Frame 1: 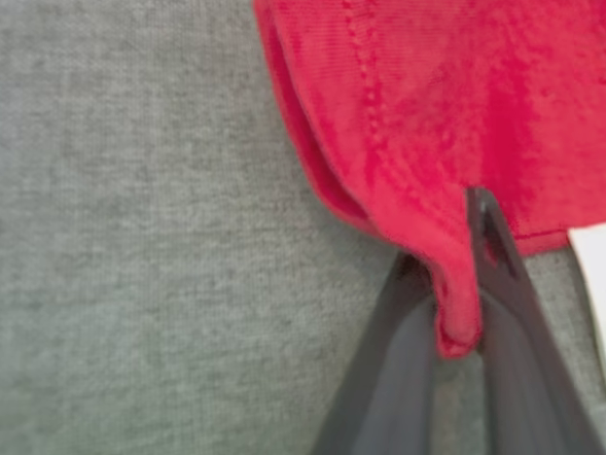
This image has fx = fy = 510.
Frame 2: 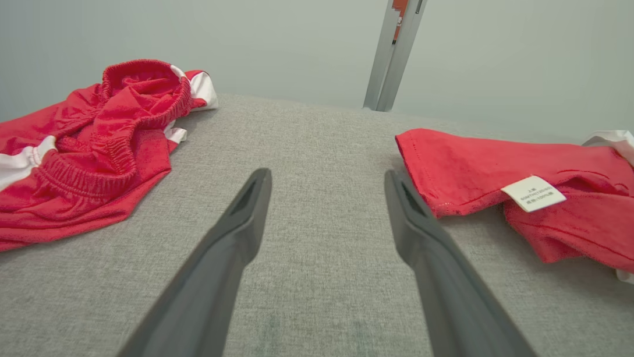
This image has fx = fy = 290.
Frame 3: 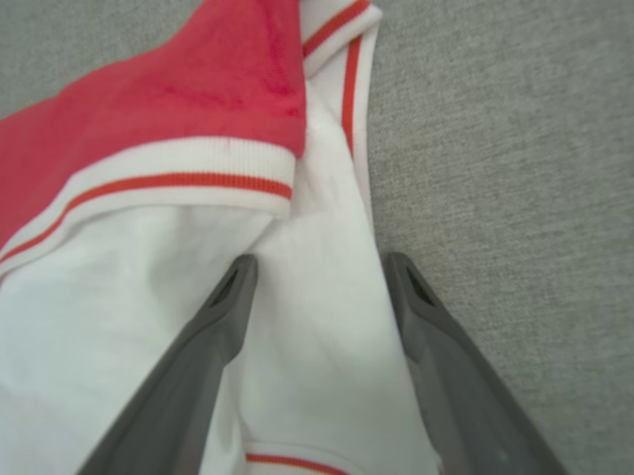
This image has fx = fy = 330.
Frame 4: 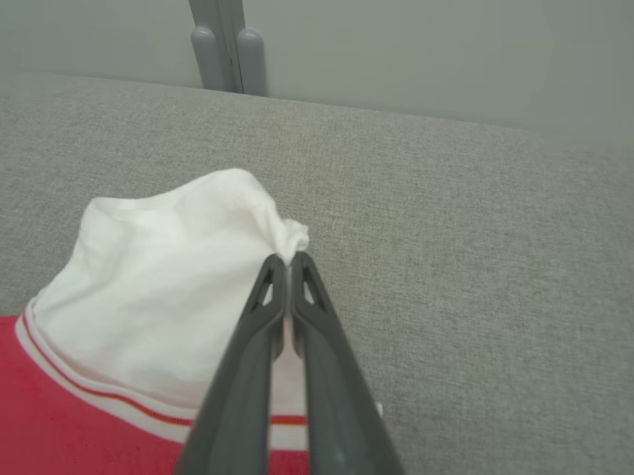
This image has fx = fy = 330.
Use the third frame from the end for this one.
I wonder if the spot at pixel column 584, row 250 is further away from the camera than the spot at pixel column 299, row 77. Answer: No.
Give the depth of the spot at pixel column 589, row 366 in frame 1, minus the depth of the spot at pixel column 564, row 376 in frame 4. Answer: -7.9 centimeters.
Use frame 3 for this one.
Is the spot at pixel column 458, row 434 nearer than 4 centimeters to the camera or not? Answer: No.
